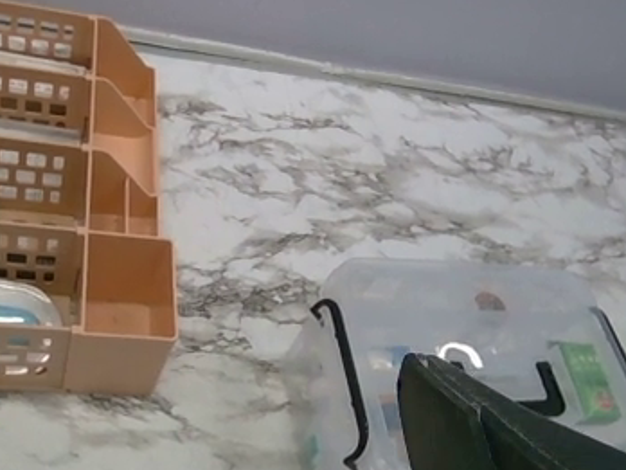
does the spot at pixel (472, 271) sit closer to the lens than the spot at pixel (304, 31) does
Answer in JSON.

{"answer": true}

does the spot at pixel (590, 425) sit closer to the lens than the spot at pixel (252, 206) does
Answer in JSON.

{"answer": true}

does the spot at pixel (493, 305) sit closer to the lens than the spot at pixel (60, 63) does
Answer in JSON.

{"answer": true}

Report the depth value at the spot at pixel (24, 305). Give it in centimetres. Answer in JSON.

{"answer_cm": 49.0}

